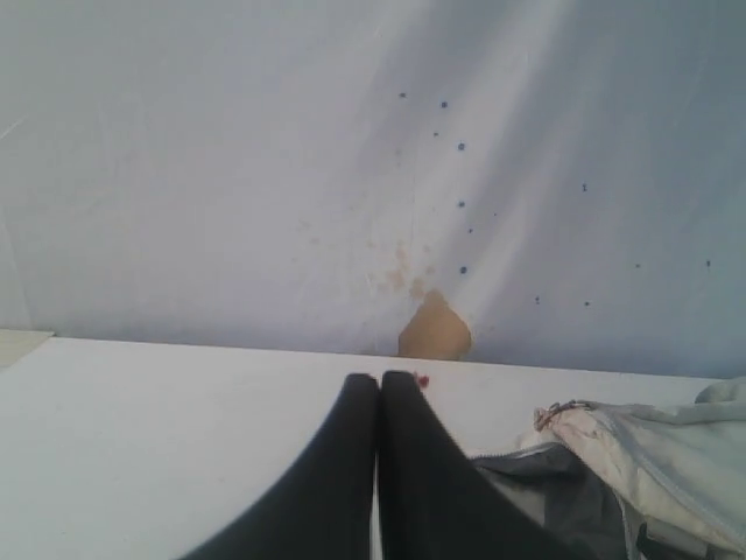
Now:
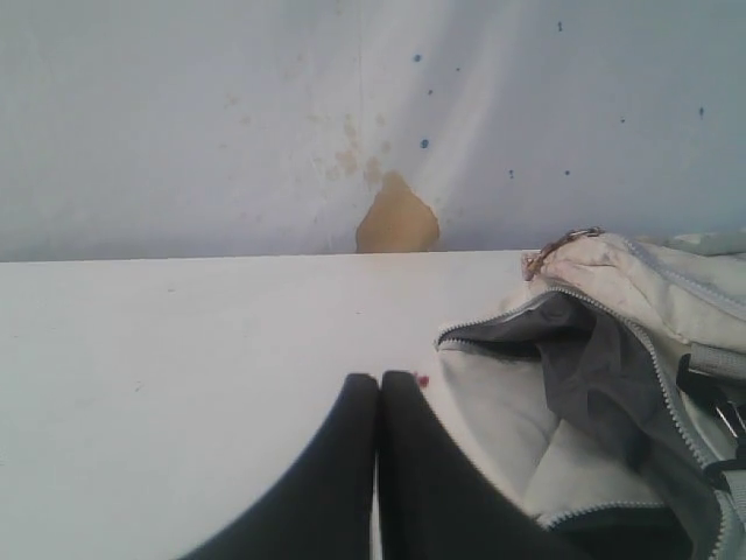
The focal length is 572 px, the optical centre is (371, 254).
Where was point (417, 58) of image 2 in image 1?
[462, 204]
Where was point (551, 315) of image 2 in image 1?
[555, 461]
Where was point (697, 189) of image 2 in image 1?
[703, 326]
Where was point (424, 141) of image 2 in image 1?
[463, 268]
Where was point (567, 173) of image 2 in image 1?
[586, 304]
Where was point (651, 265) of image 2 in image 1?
[626, 447]
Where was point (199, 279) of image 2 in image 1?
[265, 372]
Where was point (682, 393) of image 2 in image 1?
[641, 554]
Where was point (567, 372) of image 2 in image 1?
[561, 516]
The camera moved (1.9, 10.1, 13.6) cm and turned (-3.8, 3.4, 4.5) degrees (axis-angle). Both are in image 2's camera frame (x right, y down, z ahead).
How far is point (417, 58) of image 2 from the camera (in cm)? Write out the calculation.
In image 1: (462, 204)
Lens distortion: small
Corrected for the turn = (462, 204) rotated by (3.8, -3.4, -4.5) degrees = (422, 160)
Parallax in y = 160 - 58 = 102 px
Pixels from centre = 160 - 254 = -94 px
Depth = (focal length × move down - pixels from centre × move ahead) / parallax = (572 × 10.1 - (-94) × 13.6) / 102 = (5777.2 - (-1278.4)) / 102 = 7055.6 / 102 = 69.2 cm
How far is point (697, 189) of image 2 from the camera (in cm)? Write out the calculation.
In image 1: (703, 326)
Lens distortion: small
Corrected for the turn = (703, 326) rotated by (3.8, -3.4, -4.5) degrees = (661, 262)
Parallax in y = 262 - 189 = 73 px
Pixels from centre = 262 - 254 = 8 px
Depth = (focal length × move down - pixels from centre × move ahead) / parallax = (572 × 10.1 - 8 × 13.6) / 73 = (5777.2 - 108.8) / 73 = 5668.4 / 73 = 77.6 cm
